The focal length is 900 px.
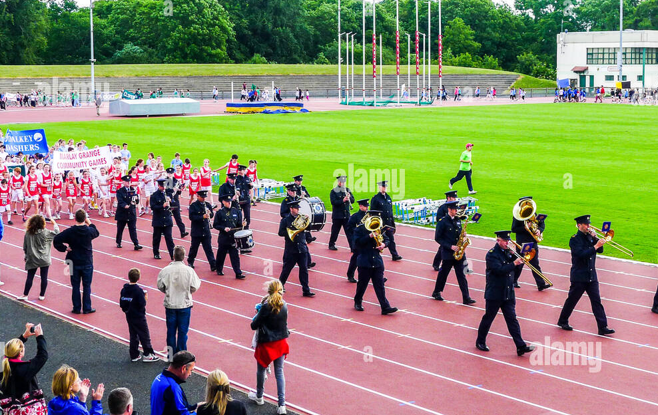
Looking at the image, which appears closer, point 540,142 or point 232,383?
point 232,383

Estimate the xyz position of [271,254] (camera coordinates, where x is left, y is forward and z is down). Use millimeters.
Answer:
(1279, 20133, 1045)

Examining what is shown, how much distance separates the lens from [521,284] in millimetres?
16754

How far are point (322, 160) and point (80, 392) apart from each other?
2659 centimetres

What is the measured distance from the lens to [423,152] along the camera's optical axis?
36.9 m

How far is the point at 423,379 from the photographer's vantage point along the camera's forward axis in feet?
38.6

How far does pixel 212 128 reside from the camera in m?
48.7

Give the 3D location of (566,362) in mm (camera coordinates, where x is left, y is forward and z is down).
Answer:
(-3289, 12353, 2155)

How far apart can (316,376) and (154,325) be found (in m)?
3.72

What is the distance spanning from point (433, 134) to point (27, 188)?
24.4 metres

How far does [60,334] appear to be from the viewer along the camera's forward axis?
1398 centimetres

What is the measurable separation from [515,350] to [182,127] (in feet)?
125

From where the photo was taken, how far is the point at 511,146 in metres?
38.4

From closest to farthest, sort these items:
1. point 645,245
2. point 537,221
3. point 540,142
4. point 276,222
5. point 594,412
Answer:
point 594,412 < point 537,221 < point 645,245 < point 276,222 < point 540,142

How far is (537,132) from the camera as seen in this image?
43.9m

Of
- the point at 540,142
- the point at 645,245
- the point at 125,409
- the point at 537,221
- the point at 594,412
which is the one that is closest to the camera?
the point at 125,409

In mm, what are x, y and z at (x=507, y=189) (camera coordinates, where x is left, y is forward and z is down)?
(-5480, 27538, -564)

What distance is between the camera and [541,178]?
29.4 meters

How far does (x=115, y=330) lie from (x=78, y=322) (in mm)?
779

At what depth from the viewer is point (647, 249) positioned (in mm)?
19332

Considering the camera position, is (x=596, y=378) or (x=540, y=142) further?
(x=540, y=142)

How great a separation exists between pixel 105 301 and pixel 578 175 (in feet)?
61.3

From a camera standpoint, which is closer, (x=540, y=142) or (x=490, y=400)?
(x=490, y=400)
